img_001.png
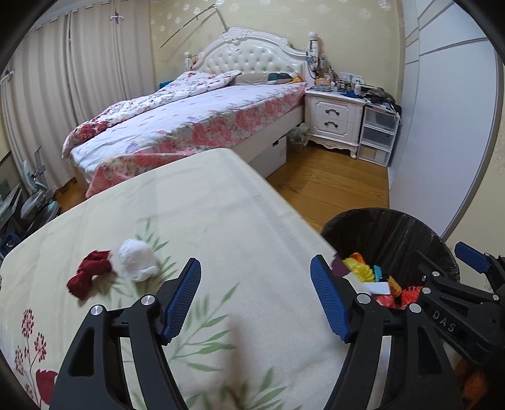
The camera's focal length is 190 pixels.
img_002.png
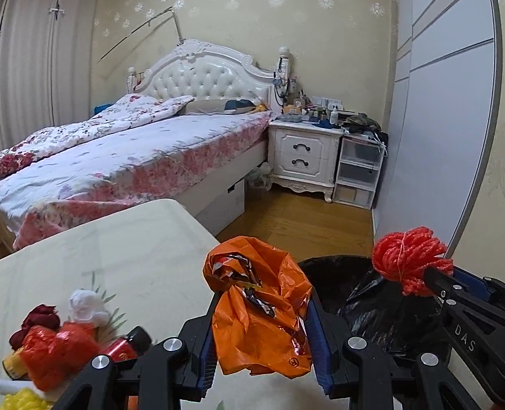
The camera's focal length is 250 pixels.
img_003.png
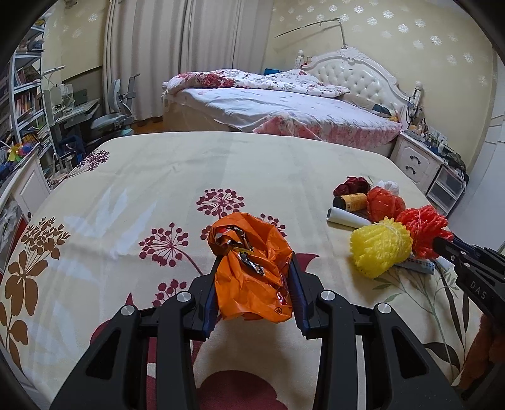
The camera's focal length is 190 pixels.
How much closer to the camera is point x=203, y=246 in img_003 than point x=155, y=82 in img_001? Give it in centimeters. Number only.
210
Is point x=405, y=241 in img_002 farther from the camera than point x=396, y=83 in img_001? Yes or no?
no
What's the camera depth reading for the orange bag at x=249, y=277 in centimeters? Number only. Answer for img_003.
9
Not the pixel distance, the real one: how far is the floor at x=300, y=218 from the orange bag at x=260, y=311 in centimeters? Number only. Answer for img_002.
156
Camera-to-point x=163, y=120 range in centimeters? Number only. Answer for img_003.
188
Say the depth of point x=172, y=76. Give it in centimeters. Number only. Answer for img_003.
194
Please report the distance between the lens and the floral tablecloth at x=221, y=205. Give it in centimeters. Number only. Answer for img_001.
23
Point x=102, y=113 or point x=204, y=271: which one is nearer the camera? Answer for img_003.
point x=204, y=271
